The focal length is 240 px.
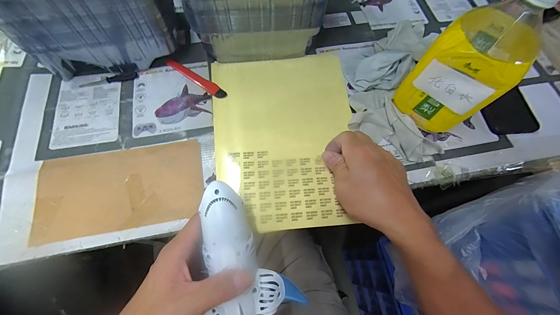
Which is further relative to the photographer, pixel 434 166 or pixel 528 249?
pixel 434 166

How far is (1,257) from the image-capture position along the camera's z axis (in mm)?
284

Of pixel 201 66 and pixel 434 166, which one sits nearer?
pixel 434 166

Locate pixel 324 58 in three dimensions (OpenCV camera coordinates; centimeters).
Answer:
(7.9, -17.3, 42.7)

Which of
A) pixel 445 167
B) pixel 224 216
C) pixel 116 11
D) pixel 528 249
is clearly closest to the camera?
pixel 224 216

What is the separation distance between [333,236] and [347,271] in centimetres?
14.1

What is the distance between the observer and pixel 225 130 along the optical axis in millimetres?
360

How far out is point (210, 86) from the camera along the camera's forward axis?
39.4 cm

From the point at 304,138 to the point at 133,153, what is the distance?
0.246 metres

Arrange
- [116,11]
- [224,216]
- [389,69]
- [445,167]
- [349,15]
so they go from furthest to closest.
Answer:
[349,15]
[389,69]
[445,167]
[116,11]
[224,216]

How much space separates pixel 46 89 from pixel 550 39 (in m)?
0.904

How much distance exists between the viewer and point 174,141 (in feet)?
1.162

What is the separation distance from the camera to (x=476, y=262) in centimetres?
34.6

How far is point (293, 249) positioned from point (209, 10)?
42.3 centimetres

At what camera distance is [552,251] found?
247 millimetres

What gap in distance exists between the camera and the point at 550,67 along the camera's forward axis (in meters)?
0.446

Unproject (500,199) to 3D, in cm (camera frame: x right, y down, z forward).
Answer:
(29.7, 5.7, 32.7)

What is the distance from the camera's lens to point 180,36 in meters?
0.437

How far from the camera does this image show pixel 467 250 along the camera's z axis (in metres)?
0.342

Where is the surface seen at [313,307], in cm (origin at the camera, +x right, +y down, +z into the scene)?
(5.8, 26.4, 42.7)

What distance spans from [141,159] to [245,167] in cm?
14.7

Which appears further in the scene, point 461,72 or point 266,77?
point 266,77

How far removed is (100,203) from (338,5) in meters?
0.529
